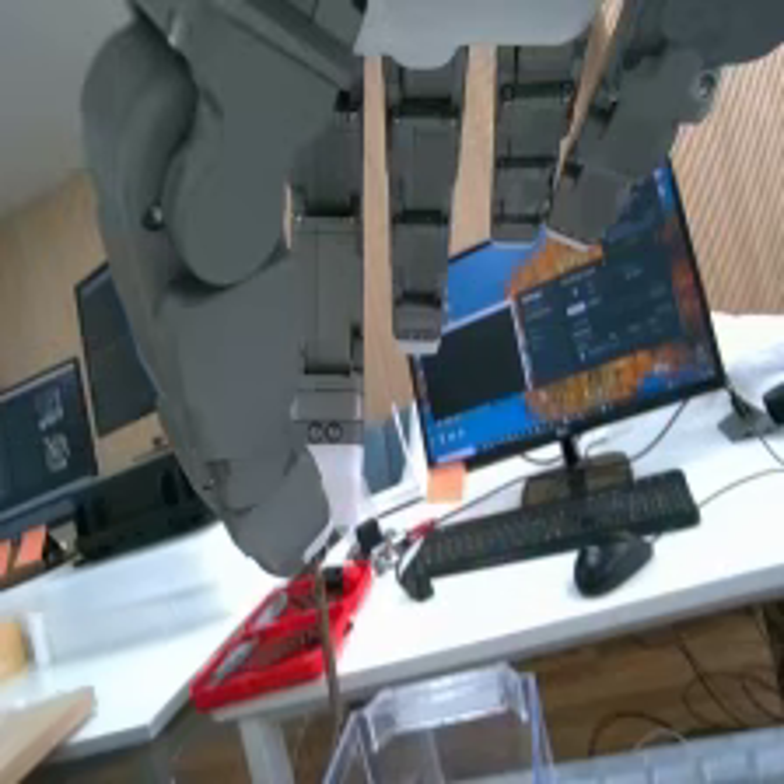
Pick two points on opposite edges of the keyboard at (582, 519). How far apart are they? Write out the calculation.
Physical size ≈ 42.1 cm
Opposite edges: (422, 551), (689, 498)
Apparent size = √((689 - 422)² + (551 - 498)²) = 272 px
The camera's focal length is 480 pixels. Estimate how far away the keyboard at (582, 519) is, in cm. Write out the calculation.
Depth = focal length · physical size / apparent size = 480 · 42.1 / 272 = 74.3 cm
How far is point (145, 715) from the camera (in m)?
0.691
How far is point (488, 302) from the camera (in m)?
0.957
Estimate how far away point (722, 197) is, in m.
2.110
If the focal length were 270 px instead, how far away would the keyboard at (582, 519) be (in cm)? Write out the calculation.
Depth = focal length · physical size / apparent size = 270 · 42.1 / 272 = 41.8 cm
